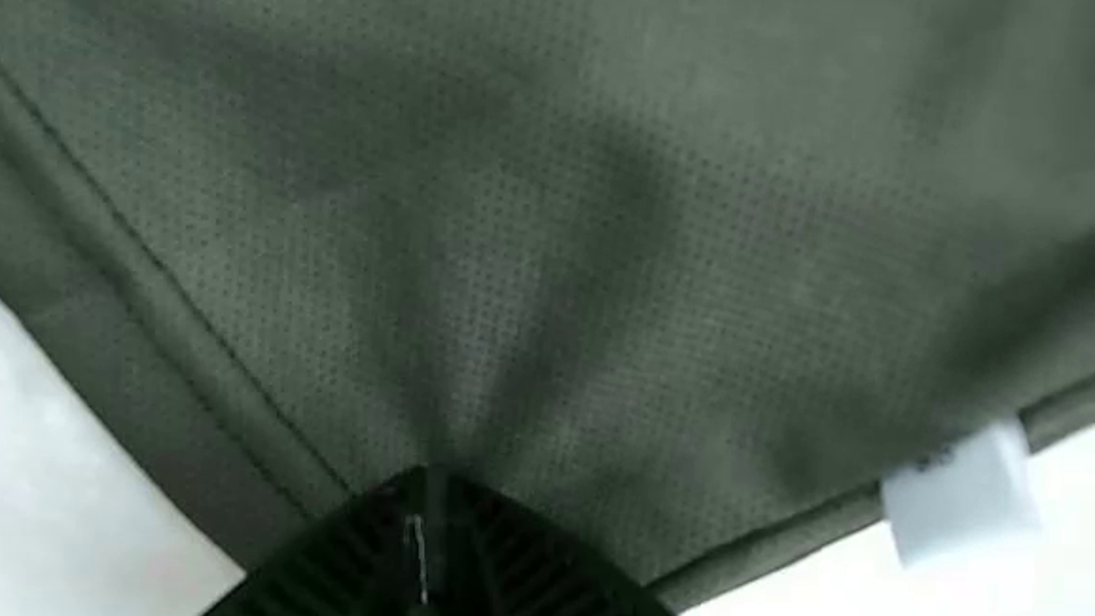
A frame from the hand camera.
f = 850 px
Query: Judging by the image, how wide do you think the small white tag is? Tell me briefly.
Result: Edge to edge, the small white tag spans 13 mm.
